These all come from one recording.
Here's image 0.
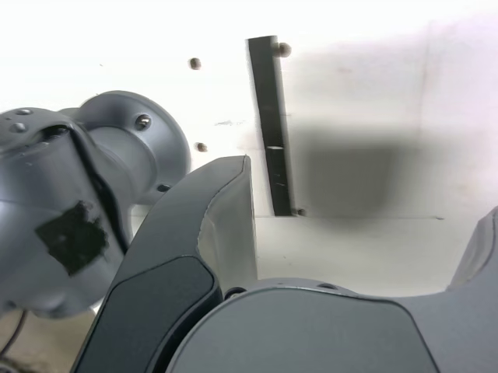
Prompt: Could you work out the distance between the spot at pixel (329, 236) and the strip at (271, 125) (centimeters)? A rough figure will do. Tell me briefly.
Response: roughly 12 cm

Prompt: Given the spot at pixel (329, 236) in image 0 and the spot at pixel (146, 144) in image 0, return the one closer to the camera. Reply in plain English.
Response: The spot at pixel (146, 144) in image 0, by the look of it.

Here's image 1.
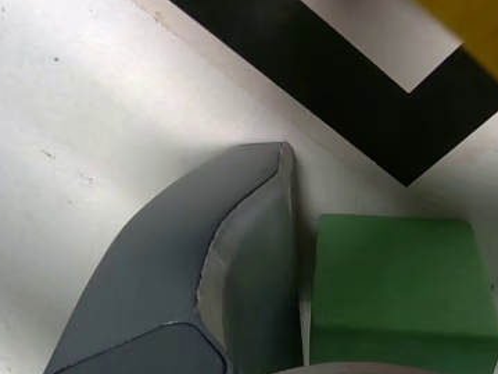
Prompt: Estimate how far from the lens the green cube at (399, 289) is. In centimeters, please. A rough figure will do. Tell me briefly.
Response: 12 cm.

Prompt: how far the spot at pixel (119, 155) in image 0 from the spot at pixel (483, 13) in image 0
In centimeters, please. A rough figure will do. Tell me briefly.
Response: Roughly 24 cm.

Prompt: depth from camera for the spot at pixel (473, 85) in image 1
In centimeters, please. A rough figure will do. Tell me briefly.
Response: Approximately 12 cm.

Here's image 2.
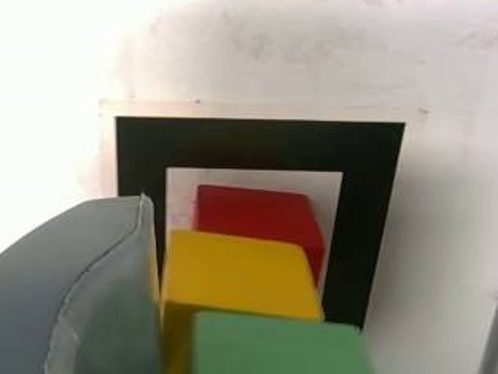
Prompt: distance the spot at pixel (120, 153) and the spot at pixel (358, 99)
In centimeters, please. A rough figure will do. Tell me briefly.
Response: 8 cm or so.

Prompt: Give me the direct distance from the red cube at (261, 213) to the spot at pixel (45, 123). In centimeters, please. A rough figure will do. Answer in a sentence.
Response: The distance is about 8 cm.

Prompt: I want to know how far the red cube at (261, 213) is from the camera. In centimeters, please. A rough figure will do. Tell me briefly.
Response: Roughly 21 cm.

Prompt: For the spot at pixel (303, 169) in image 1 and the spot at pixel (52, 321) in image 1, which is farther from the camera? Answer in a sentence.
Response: That would be the spot at pixel (52, 321) in image 1.

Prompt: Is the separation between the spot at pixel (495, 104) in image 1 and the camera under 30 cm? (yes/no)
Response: Yes

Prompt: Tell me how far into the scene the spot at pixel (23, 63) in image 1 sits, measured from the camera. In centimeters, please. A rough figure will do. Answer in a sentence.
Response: That's 13 cm.

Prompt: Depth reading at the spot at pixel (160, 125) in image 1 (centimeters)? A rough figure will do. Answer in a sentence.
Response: I'd say 14 cm.

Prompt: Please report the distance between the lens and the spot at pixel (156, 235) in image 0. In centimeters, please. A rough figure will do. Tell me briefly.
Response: 8 cm from the camera.

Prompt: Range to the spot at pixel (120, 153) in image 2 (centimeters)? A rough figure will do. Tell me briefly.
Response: Roughly 22 cm.

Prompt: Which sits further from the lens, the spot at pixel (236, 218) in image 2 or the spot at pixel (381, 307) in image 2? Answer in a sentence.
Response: My answer is the spot at pixel (381, 307) in image 2.

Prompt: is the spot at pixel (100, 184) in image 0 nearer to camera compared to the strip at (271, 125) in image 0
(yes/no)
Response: Yes

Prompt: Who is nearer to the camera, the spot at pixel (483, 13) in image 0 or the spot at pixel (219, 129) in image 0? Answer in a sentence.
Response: That would be the spot at pixel (483, 13) in image 0.

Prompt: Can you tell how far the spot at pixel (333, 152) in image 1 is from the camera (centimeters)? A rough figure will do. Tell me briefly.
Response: Estimated at 13 cm.

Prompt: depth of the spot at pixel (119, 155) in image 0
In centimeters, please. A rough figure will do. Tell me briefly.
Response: Maybe 22 cm.

